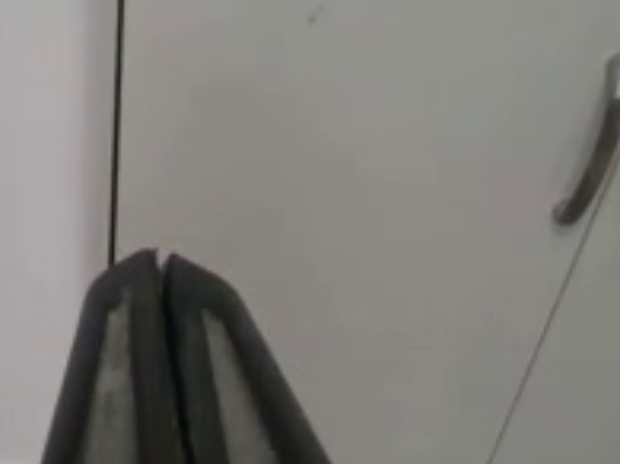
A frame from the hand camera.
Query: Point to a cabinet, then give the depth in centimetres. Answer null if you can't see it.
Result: (399,227), 51.6cm
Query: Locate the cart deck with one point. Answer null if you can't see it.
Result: null
